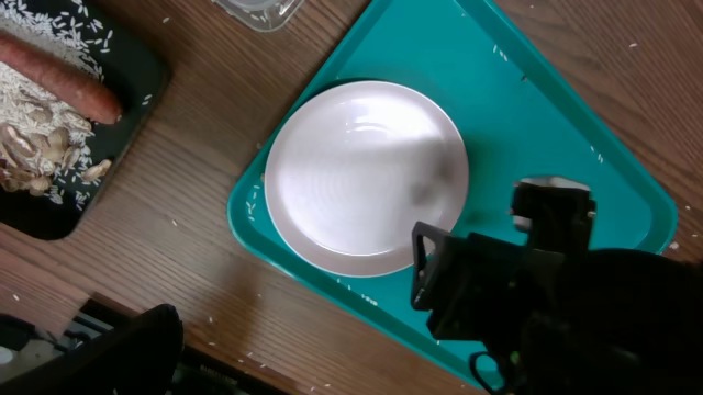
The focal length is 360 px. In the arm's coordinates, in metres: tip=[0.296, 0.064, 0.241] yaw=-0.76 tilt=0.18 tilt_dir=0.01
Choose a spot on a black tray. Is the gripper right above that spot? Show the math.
Black tray: pixel (135, 70)
Where the gripper would land: (318, 148)
Gap right in the image ≈ -0.145 m
Gap up in the image ≈ 0.065 m
Image right, in the arm's axes = (cos(yaw), sin(yaw)) = (cos(-0.76), sin(-0.76)) = (0.725, -0.689)
Image up, in the arm's axes = (-sin(yaw), cos(yaw)) = (0.689, 0.725)
Move = gap right · image right + gap up · image up = -0.145 · (0.725, -0.689) + 0.065 · (0.689, 0.725) = (-0.060, 0.147) m
Target = tip + move = (0.296, 0.064) + (-0.060, 0.147) = (0.236, 0.211) m
Length of the move = √((-0.060)² + 0.147²) = 0.159 m
Lined up (within 0.02 m)? 0.159 ≥ 0.02, so no
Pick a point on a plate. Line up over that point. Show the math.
Plate: pixel (367, 165)
Where the gripper would land: (318, 148)
Gap right in the image ≈ 0.045 m
Gap up in the image ≈ -0.017 m
Image right, in the arm's axes = (cos(yaw), sin(yaw)) = (cos(-0.76), sin(-0.76)) = (0.725, -0.689)
Image up, in the arm's axes = (-sin(yaw), cos(yaw)) = (0.689, 0.725)
Move = gap right · image right + gap up · image up = 0.045 · (0.725, -0.689) + (-0.017) · (0.689, 0.725) = (0.021, -0.043) m
Target = tip + move = (0.296, 0.064) + (0.021, -0.043) = (0.317, 0.021) m
Length of the move = √(0.021² + (-0.043)²) = 0.048 m
Lined up already (within 0.02 m)? 0.048 ≥ 0.02, so no
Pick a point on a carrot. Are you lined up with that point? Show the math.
Carrot: pixel (71, 86)
Where the gripper would land: (318, 148)
Gap right in the image ≈ -0.180 m
Gap up in the image ≈ 0.054 m
Image right, in the arm's axes = (cos(yaw), sin(yaw)) = (cos(-0.76), sin(-0.76)) = (0.725, -0.689)
Image up, in the arm's axes = (-sin(yaw), cos(yaw)) = (0.689, 0.725)
Move = gap right · image right + gap up · image up = -0.180 · (0.725, -0.689) + 0.054 · (0.689, 0.725) = (-0.093, 0.163) m
Target = tip + move = (0.296, 0.064) + (-0.093, 0.163) = (0.203, 0.227) m
Length of the move = √((-0.093)² + 0.163²) = 0.188 m
Lined up (within 0.02 m)? 0.188 ≥ 0.02, so no
